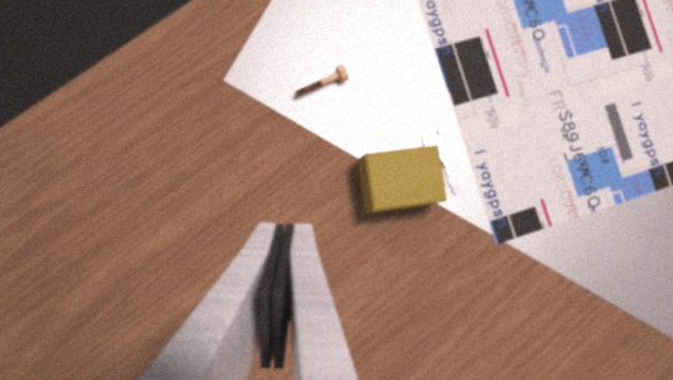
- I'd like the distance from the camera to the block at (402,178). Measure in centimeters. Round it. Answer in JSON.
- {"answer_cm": 28}
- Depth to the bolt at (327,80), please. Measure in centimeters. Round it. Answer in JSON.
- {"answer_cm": 30}
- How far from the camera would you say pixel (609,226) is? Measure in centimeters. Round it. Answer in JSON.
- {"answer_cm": 32}
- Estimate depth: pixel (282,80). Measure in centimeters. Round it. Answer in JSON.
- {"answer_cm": 31}
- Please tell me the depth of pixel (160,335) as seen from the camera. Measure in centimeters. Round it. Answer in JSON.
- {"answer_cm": 28}
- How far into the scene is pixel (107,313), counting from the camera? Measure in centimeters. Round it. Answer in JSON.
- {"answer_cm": 28}
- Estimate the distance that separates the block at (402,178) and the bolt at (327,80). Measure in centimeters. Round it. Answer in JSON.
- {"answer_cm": 9}
